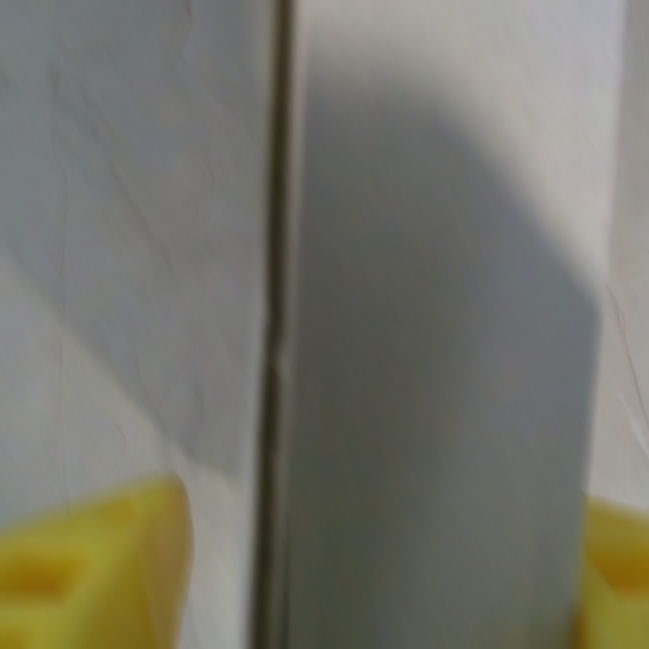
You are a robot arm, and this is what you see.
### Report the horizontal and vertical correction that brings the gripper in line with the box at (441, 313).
right 1.0 centimeters; up 4.4 centimeters

